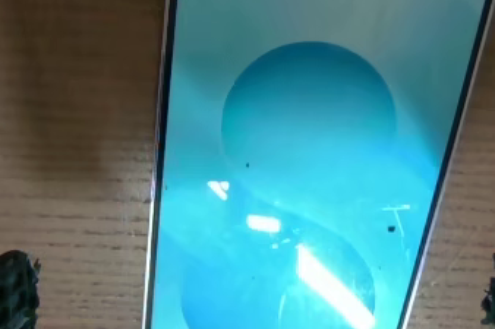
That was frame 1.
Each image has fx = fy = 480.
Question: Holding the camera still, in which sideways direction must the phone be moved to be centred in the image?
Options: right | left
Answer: left

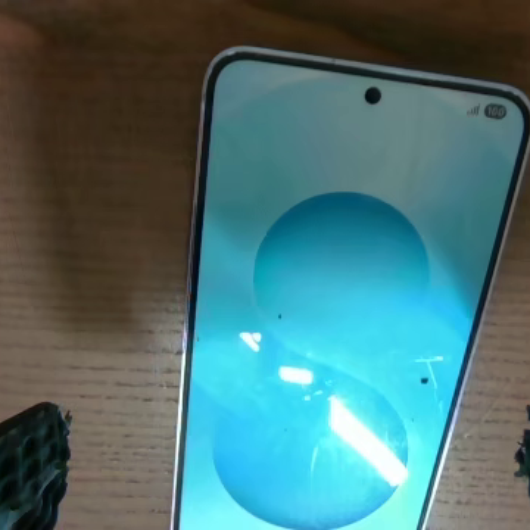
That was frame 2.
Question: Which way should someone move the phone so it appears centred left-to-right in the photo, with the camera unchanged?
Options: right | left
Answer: left

